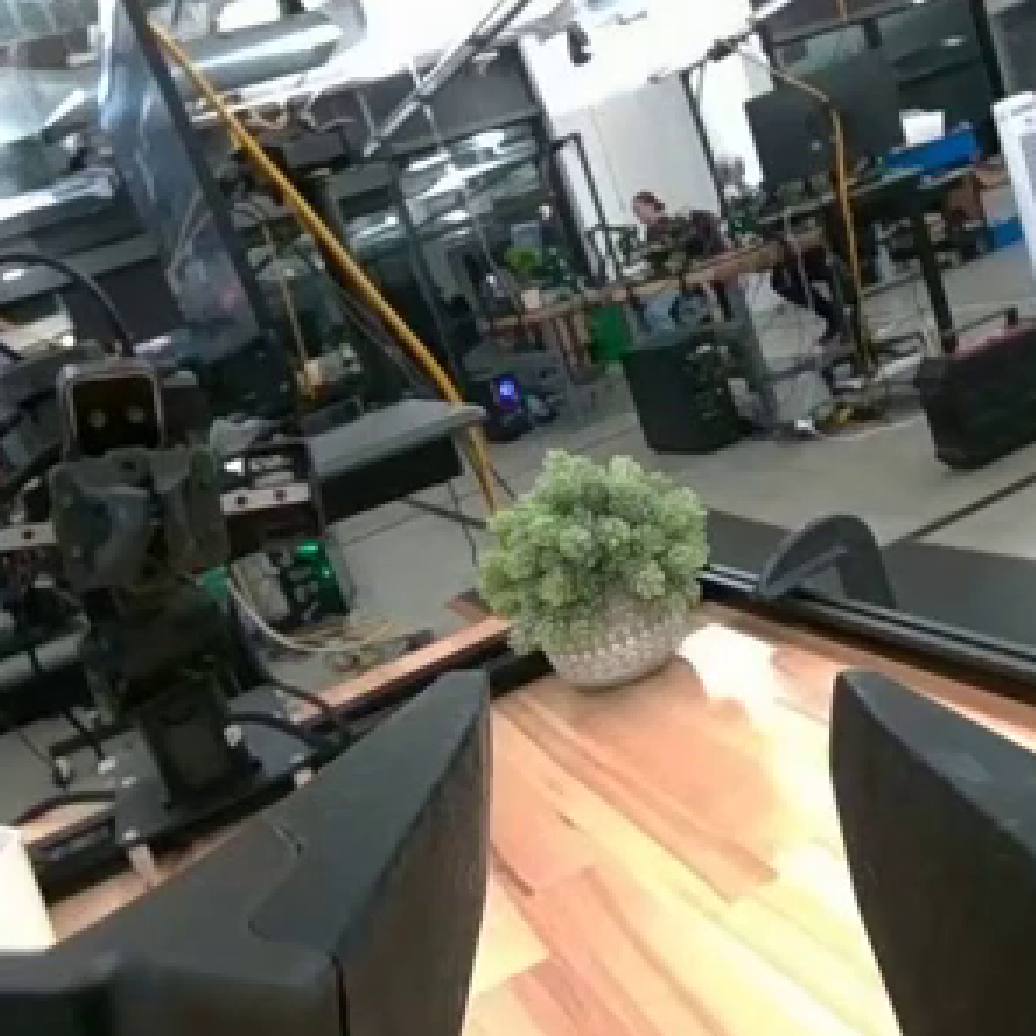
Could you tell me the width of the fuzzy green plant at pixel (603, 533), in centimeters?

I'd say 13.3 cm.

